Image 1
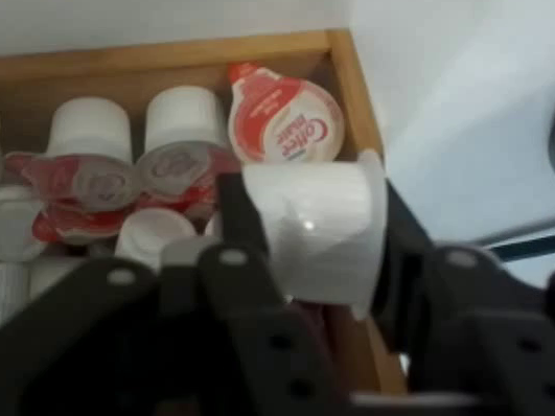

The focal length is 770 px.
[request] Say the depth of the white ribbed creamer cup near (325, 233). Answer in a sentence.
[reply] I'd say 0.16 m.
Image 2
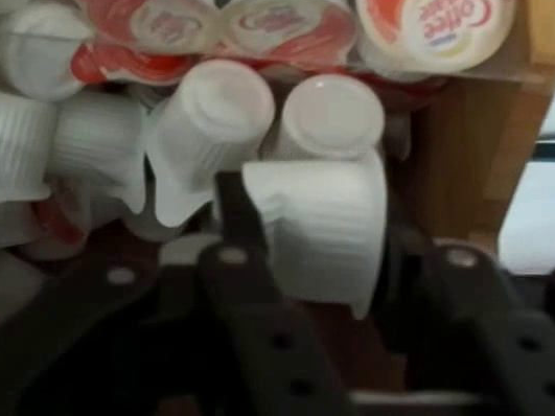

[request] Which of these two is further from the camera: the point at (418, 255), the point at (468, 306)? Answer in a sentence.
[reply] The farther one is the point at (418, 255).
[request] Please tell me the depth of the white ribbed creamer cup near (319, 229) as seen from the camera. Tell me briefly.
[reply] About 0.16 m from the camera.
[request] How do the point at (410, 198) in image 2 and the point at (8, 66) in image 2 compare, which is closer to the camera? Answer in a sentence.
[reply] The point at (8, 66) in image 2 is nearer.
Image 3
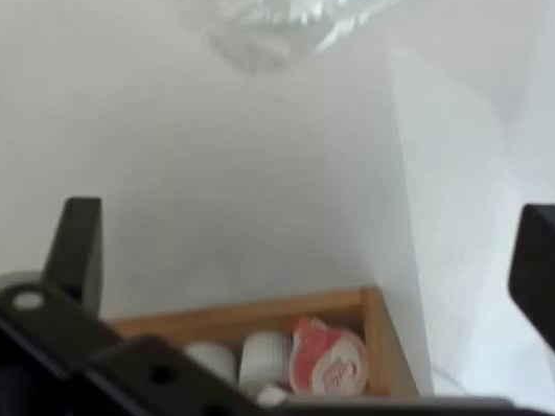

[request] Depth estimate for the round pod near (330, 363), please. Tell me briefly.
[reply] About 0.34 m.
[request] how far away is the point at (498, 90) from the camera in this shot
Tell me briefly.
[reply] Maybe 0.27 m.
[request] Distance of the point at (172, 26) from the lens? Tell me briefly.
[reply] Around 0.25 m.
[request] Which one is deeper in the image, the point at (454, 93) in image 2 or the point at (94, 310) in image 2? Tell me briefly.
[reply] Farther: the point at (454, 93) in image 2
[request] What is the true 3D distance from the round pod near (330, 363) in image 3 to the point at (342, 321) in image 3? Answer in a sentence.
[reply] It comes to 0.02 m.
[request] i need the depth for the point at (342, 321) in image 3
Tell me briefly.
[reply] Estimated at 0.35 m.
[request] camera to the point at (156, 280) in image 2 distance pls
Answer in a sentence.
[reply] The camera is 0.13 m from the point at (156, 280) in image 2.
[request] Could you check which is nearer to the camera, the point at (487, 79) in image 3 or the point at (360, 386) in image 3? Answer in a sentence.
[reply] The nearer one is the point at (487, 79) in image 3.
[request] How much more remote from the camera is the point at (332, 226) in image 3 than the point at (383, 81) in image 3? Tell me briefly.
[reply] 0.06 m behind.
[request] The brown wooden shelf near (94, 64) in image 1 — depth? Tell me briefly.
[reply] 0.24 m or so.
